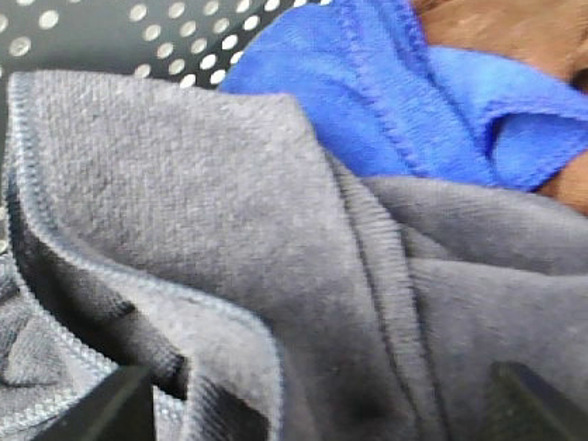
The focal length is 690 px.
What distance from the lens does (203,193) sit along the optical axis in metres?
0.16

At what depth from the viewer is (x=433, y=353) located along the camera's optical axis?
159 mm

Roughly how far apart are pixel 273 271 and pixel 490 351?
0.05 metres

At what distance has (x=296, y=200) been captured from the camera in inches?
6.32

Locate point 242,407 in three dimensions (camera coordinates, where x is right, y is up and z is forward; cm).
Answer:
(-1.2, -4.2, 15.7)

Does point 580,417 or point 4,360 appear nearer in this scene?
point 580,417

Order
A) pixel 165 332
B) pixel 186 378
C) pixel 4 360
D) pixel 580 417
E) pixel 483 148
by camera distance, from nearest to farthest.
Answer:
1. pixel 580 417
2. pixel 165 332
3. pixel 186 378
4. pixel 483 148
5. pixel 4 360

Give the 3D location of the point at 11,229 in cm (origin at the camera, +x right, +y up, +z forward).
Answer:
(-7.0, -0.2, 17.5)

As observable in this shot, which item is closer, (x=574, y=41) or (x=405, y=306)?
(x=405, y=306)

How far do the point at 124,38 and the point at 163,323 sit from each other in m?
0.10

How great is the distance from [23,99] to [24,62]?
3.3cm

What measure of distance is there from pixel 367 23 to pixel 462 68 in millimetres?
30

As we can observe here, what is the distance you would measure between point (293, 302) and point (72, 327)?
0.06 m

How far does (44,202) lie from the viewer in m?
0.15

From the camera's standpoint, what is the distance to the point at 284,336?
0.16m

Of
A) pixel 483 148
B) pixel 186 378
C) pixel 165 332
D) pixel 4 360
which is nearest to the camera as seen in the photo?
pixel 165 332

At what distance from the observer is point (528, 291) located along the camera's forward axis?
0.466 ft

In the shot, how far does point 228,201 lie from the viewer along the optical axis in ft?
0.53

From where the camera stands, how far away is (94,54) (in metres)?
0.20

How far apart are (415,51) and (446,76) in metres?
0.02

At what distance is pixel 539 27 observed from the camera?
0.20 meters

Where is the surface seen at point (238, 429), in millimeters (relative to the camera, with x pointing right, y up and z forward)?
(-12, -46, 154)

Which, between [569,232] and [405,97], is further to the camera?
[405,97]
